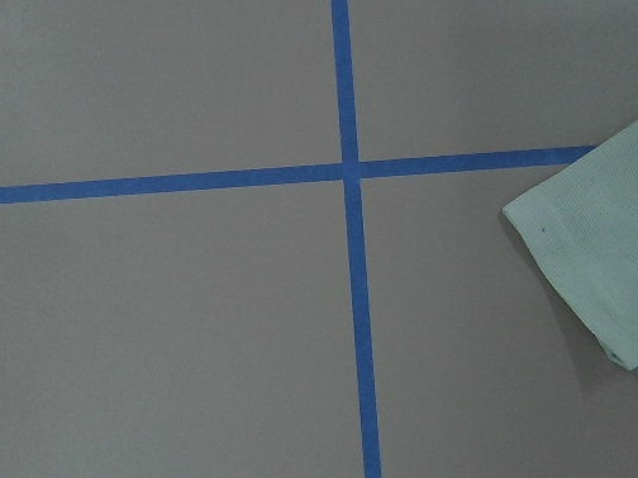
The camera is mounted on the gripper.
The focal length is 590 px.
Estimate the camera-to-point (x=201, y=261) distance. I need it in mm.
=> 346 mm
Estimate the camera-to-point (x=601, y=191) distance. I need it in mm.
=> 351 mm
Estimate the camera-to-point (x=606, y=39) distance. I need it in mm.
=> 355 mm
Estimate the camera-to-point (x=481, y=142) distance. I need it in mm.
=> 352 mm
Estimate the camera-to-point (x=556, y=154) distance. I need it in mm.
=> 354 mm
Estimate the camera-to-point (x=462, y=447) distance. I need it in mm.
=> 349 mm
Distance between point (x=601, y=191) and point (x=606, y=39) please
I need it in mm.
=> 90 mm
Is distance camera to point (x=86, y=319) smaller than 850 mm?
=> yes
